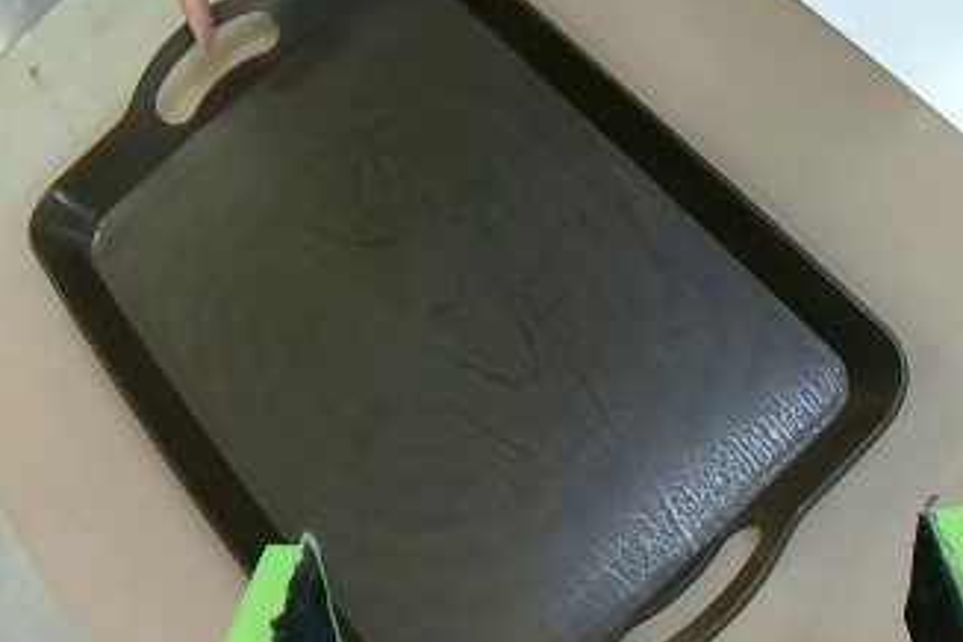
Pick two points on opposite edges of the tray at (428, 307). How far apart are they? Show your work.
Physical span ≈ 29.1 cm
Opposite edges: (238, 556), (650, 114)
Span in pixels = sqrt((650 - 238)^2 + (556 - 114)^2) = 604 px
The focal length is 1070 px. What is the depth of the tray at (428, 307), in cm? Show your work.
Distance from the camera = focal length * physical span / span in pixels = 1070 * 29.1 / 604 = 51.6 cm
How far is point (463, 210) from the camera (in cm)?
53.6
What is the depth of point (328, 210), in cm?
54.7
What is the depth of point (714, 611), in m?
0.425
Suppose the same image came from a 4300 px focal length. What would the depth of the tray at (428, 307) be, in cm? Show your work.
Distance from the camera = focal length * physical span / span in pixels = 4300 * 29.1 / 604 = 207.2 cm
